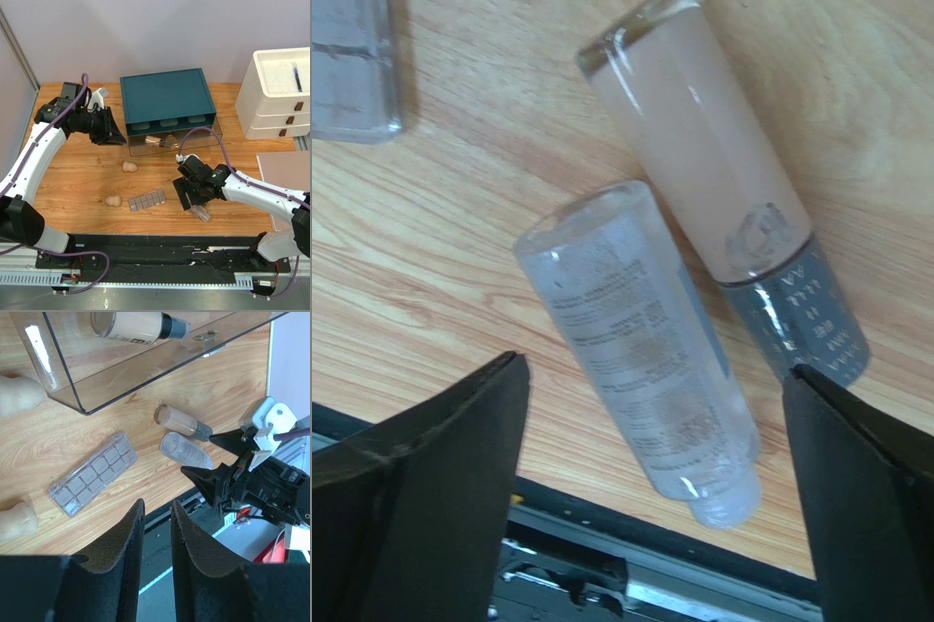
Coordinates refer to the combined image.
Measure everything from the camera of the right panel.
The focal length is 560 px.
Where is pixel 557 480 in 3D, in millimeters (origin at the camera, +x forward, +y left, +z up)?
(230, 26, -69)

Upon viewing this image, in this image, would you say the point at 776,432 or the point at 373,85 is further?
the point at 776,432

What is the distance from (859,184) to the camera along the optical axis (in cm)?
16.1

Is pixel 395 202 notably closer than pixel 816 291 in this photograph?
No

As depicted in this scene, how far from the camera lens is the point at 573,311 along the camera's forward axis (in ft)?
0.488

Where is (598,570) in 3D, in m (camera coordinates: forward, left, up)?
(0.254, 0.011, -0.118)

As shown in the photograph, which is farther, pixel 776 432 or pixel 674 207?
pixel 776 432

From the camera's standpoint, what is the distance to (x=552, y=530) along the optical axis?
24.9cm

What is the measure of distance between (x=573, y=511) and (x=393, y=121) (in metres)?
0.168

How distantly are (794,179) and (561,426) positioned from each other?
0.408 feet

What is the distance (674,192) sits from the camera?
5.58 inches

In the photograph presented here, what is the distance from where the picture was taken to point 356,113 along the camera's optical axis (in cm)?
15.5

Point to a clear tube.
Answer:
[640,338]

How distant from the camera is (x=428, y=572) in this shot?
0.292 ft

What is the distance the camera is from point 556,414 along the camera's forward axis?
214mm

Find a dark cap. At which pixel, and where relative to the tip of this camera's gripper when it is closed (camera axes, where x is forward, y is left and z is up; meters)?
(798, 314), offset (0.001, -0.039, 0.016)

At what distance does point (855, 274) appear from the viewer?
17.4 cm

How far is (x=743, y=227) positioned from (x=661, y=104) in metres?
0.036

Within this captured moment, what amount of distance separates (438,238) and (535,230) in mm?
45
